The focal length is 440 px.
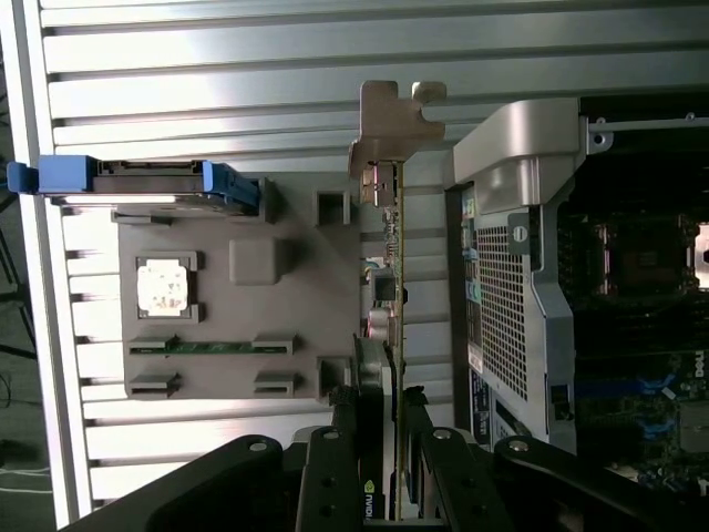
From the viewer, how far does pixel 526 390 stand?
0.270 meters

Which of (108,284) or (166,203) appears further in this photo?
(108,284)

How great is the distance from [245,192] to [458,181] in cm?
16.3

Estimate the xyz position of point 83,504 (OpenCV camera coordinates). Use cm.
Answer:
(-26.3, 22.8, 42.0)

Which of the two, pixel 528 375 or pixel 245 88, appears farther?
pixel 245 88

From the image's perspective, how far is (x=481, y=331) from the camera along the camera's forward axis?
356mm

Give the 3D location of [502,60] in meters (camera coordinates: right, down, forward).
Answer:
(0.135, -0.192, 0.393)

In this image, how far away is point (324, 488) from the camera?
0.084m

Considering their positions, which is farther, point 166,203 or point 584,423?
point 584,423

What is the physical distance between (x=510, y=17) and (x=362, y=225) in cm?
23.1

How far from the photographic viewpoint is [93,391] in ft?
1.347

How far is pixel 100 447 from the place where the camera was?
1.363ft

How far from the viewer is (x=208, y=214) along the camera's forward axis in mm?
342

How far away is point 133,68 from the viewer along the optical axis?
39.2 centimetres

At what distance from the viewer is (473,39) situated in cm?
39.2

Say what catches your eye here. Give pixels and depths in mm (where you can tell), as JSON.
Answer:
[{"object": "silver bracket", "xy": [390, 116], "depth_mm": 136}, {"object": "gpu", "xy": [396, 277]}, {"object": "slatted metal table", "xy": [222, 67], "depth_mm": 392}, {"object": "open case", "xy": [521, 277], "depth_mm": 266}, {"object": "processor", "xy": [164, 286], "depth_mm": 381}, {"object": "grey holder", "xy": [299, 299], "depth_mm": 401}]

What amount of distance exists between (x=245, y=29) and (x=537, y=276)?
1.085ft

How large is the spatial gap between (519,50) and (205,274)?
35.1 centimetres
